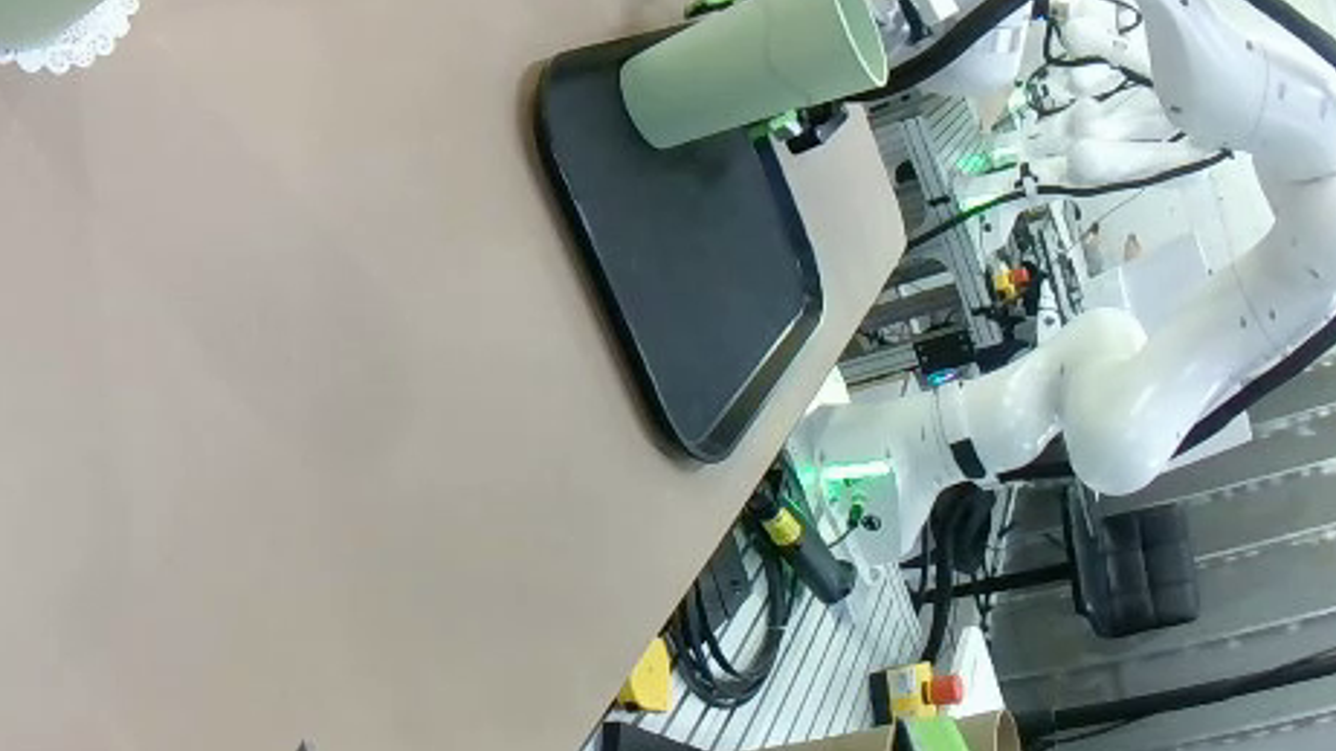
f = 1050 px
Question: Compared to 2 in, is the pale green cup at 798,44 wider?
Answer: yep

